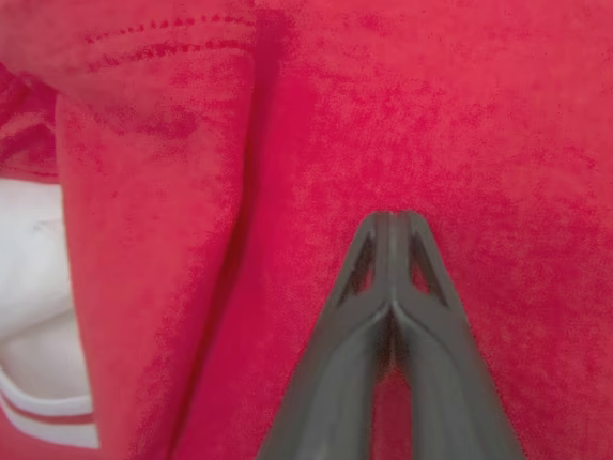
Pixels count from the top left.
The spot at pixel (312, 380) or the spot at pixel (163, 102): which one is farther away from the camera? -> the spot at pixel (163, 102)
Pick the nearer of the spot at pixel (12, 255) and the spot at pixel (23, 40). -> the spot at pixel (23, 40)
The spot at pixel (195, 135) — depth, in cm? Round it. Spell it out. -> eleven centimetres
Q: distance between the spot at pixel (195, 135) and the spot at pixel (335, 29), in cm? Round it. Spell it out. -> four centimetres
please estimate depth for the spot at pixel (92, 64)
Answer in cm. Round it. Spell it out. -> eleven centimetres
